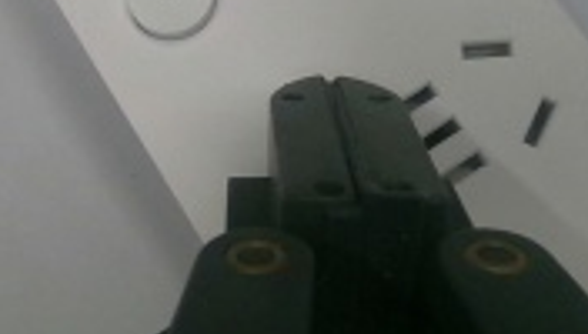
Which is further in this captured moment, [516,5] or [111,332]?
[111,332]

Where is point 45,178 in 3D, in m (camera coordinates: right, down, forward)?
(-0.049, 0.002, 0.141)

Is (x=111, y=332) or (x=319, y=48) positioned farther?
(x=111, y=332)

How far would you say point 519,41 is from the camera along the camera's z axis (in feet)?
0.36

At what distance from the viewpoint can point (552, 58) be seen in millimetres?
111

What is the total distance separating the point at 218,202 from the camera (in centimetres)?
10.6

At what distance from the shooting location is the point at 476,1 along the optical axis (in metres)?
0.11

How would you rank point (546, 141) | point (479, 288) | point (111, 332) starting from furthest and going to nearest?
point (111, 332), point (546, 141), point (479, 288)

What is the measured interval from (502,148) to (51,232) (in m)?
0.09

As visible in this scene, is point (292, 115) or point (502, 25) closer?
point (292, 115)

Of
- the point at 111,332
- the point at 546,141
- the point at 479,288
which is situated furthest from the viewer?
the point at 111,332

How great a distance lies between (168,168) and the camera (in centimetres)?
11.0

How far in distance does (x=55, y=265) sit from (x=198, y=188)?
0.156 ft

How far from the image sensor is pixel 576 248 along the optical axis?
4.21 inches

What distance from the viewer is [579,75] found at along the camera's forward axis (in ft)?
0.36

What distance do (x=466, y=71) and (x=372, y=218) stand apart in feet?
0.15

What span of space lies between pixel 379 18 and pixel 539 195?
0.114 ft

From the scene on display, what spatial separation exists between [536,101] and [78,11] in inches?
2.82

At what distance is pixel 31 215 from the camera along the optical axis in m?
0.14

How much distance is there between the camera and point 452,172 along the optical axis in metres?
0.11

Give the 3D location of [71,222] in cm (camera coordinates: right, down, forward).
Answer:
(-4.3, 1.1, 14.1)

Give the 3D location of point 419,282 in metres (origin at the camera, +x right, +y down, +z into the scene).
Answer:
(0.013, 0.012, 0.076)

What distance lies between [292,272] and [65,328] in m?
0.08
